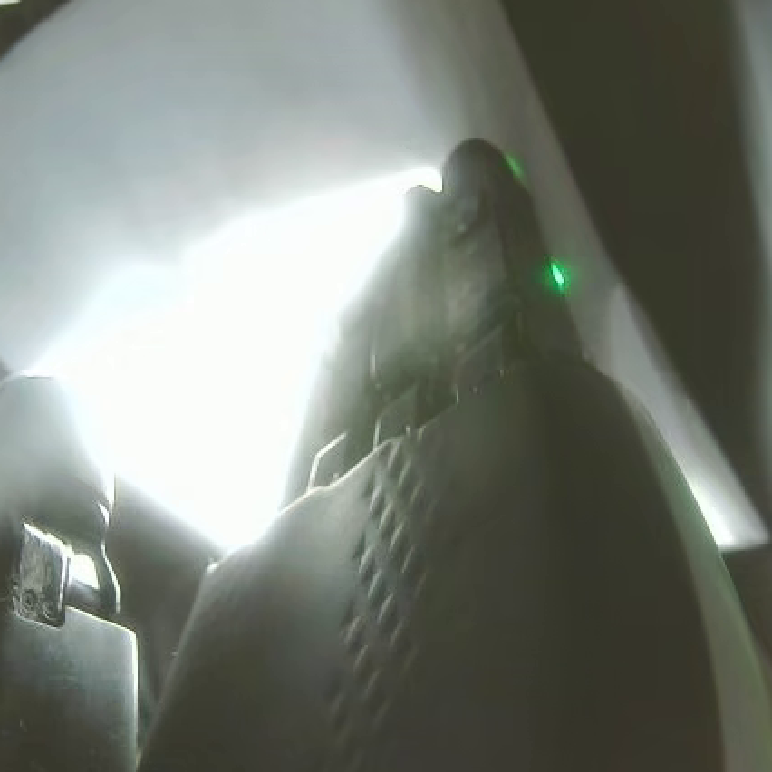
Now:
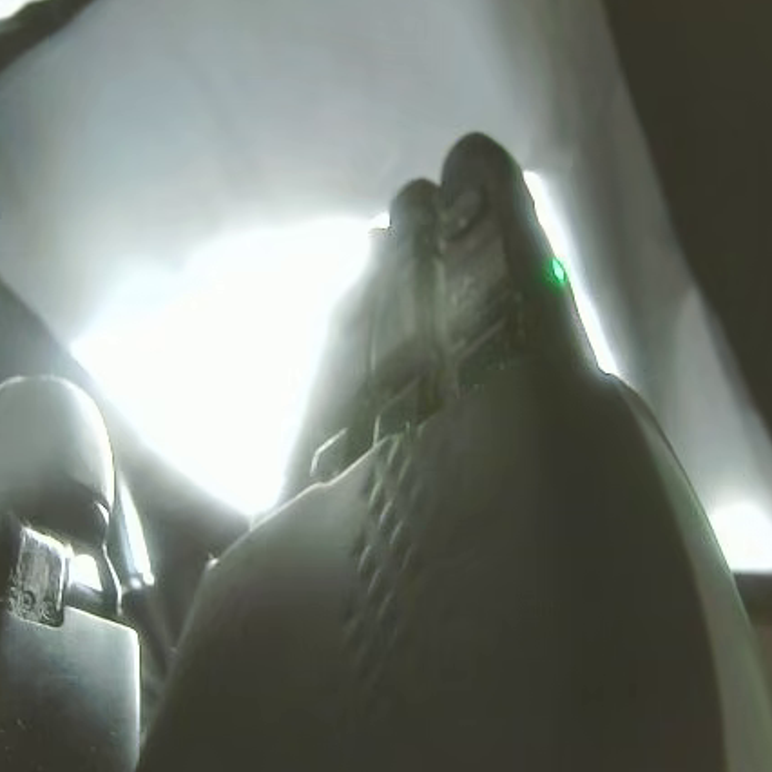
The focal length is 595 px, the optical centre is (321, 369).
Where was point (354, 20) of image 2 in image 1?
[275, 45]
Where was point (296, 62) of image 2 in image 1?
[224, 85]
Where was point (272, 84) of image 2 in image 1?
[203, 106]
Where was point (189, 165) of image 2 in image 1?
[129, 187]
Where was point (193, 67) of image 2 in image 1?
[126, 93]
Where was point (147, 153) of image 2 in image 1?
[87, 176]
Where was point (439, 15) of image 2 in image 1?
[353, 37]
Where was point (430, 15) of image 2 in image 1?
[344, 37]
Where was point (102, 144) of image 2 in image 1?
[43, 170]
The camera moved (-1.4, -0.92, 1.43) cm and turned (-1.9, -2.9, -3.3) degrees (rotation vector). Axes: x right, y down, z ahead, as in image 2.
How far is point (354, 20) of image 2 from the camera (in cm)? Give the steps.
Match in image 1: (275, 45)
Lens distortion: small
Without the rotation = (275, 45) rotated by (1.9, 2.9, 3.3) degrees = (324, 18)
Shift in x = 324 - 354 = -30 px
Pixels from centre = 324 - 321 = 3 px
Depth = (focal length * move right - pixels from centre * move ahead) / shift = (595 * (-1.4) - 3 * 1.43) / (-30) = (-833 - 4.29) / (-30) = -837.29 / (-30) = 27.9 cm
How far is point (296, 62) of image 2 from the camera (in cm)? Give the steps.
Match in image 1: (224, 85)
Lens distortion: small
Without the rotation = (224, 85) rotated by (1.9, 2.9, 3.3) degrees = (271, 58)
Shift in x = 271 - 296 = -25 px
Pixels from centre = 271 - 321 = -50 px
Depth = (focal length * move right - pixels from centre * move ahead) / shift = (595 * (-1.4) - (-50) * 1.43) / (-25) = (-833 - (-71.5)) / (-25) = -761.5 / (-25) = 30.5 cm
